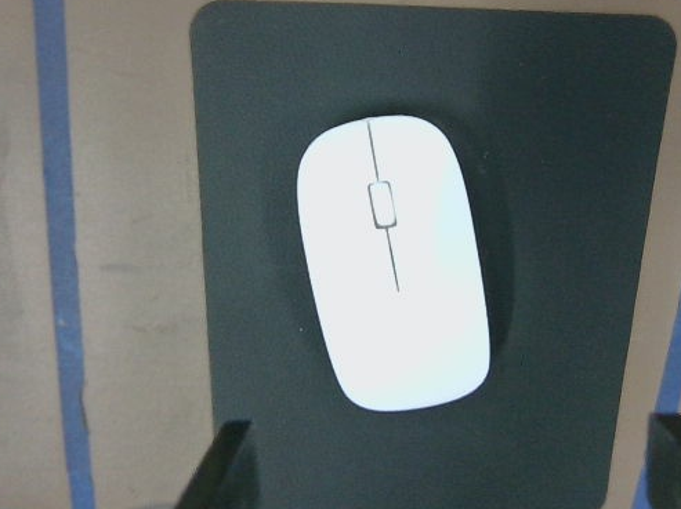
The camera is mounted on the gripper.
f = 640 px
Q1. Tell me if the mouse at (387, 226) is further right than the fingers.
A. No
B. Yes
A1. A. No

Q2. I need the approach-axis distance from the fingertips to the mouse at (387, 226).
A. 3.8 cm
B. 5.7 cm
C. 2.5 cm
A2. B. 5.7 cm

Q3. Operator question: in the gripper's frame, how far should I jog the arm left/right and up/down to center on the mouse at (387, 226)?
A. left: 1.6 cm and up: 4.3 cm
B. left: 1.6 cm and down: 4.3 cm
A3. A. left: 1.6 cm and up: 4.3 cm

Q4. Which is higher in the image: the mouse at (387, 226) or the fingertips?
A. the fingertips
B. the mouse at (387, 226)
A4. B. the mouse at (387, 226)

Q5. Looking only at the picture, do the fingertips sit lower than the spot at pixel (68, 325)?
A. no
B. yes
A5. B. yes

